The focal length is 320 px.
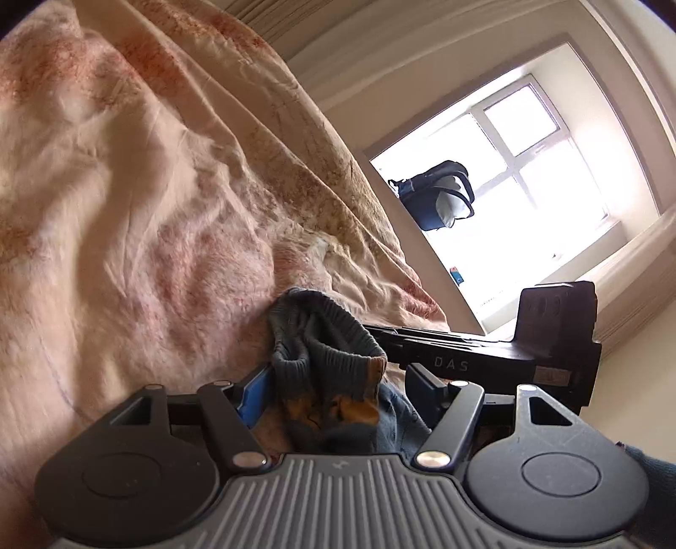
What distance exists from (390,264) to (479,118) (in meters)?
2.22

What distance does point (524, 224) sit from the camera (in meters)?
2.14

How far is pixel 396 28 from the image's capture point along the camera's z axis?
115.9 centimetres

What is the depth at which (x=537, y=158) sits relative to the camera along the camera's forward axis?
1.96 m

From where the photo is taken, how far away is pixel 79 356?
7.5cm

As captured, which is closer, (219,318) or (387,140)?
(219,318)

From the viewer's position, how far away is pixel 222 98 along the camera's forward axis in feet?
0.85

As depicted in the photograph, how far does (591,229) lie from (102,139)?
2968 mm

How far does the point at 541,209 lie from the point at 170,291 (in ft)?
8.68

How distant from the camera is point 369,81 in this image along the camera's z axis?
4.334 feet

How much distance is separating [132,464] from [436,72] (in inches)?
71.47

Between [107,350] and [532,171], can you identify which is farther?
[532,171]

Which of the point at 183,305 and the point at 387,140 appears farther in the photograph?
the point at 387,140

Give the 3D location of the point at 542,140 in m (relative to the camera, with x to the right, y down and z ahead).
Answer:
(1.589, -1.207, 1.896)

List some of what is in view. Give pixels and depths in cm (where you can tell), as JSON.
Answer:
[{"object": "bright window", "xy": [528, 169]}, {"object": "dark bag", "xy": [440, 194], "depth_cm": 160.4}]

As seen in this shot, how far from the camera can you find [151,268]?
12.2 centimetres

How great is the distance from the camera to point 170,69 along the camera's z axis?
202 millimetres

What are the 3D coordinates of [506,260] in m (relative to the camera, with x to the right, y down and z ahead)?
(1.301, -0.259, 2.242)
